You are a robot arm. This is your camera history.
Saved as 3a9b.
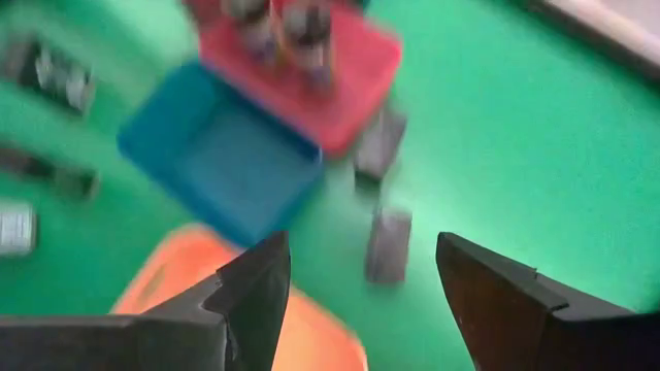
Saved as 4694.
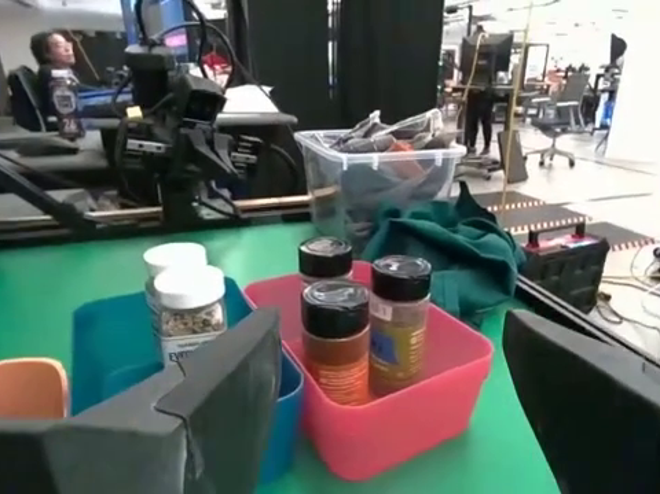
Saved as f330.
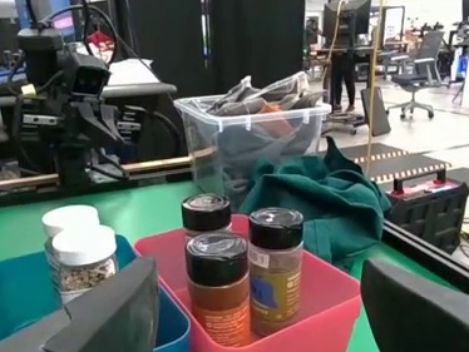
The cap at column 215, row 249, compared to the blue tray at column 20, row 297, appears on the right side in the image.
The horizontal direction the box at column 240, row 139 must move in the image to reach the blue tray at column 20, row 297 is left.
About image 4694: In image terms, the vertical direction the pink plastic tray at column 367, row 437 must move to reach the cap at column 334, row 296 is up.
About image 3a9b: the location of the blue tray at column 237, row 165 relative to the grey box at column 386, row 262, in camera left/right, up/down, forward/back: 5.9 inches left, 3.3 inches up and 4.6 inches forward
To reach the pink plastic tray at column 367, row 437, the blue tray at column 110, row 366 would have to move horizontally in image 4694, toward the right.
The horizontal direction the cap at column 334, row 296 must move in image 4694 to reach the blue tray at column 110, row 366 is left.
